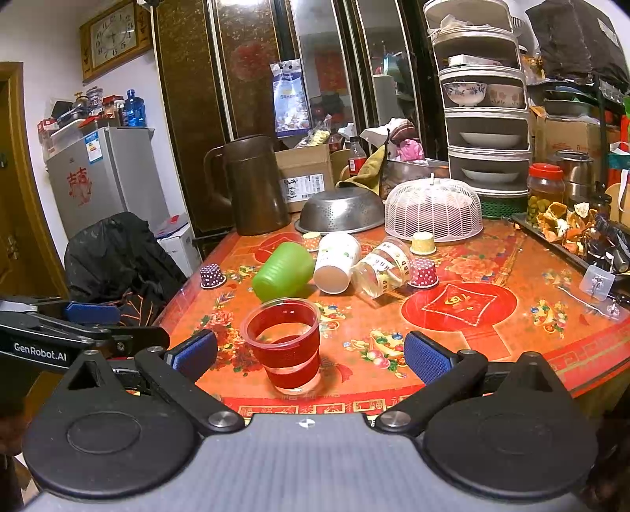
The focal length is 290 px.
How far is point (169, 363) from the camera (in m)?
0.087
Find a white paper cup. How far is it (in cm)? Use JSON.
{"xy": [337, 262], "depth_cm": 39.2}
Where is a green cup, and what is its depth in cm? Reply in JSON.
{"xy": [284, 270], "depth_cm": 39.4}
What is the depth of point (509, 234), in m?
0.492
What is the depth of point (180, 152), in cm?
121.3
